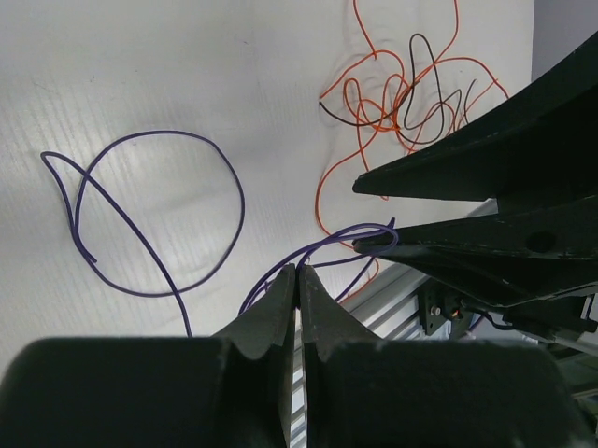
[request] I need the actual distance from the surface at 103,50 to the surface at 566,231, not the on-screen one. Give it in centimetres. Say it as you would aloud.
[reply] Twenty-two centimetres.
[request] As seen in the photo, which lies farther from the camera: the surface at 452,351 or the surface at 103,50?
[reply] The surface at 103,50.
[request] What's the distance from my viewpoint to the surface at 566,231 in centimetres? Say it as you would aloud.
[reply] Twelve centimetres.
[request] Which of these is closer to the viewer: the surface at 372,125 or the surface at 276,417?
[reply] The surface at 276,417.
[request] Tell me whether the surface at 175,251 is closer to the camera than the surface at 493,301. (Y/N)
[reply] N.
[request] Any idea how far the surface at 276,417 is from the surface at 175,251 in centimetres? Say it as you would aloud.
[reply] Nineteen centimetres.
